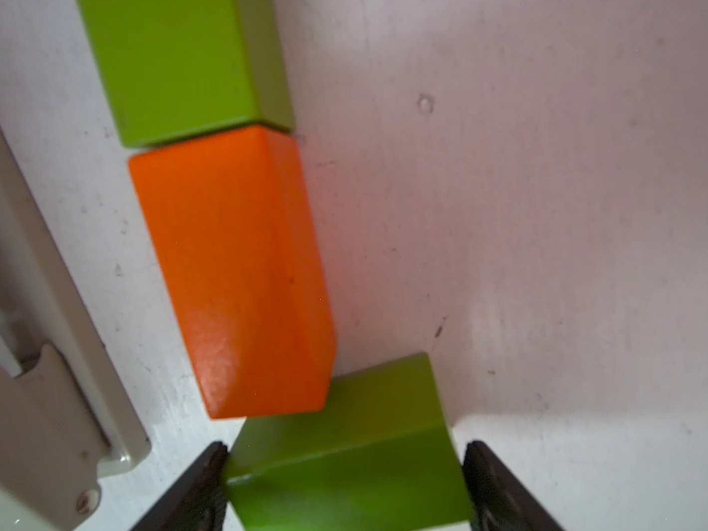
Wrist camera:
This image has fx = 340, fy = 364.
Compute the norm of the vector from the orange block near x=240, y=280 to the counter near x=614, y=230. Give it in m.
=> 0.098 m
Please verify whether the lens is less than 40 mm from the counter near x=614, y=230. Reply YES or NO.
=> NO
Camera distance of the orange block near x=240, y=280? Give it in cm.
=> 7.1 cm
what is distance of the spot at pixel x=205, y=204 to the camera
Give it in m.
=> 0.067 m
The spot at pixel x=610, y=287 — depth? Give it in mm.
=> 96 mm
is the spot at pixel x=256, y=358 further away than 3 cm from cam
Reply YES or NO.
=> YES
